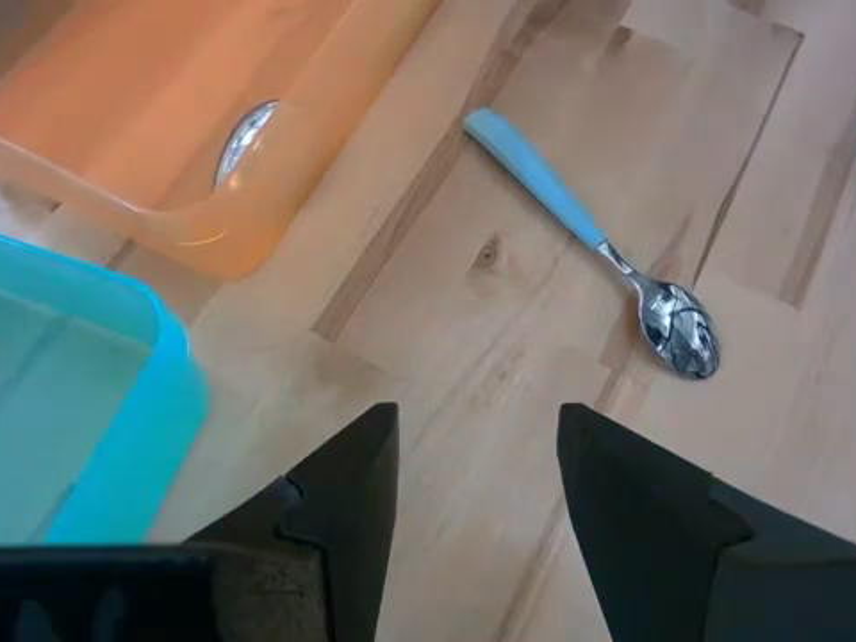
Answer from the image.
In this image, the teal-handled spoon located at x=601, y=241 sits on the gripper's right.
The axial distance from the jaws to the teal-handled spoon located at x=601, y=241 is 154 millimetres.
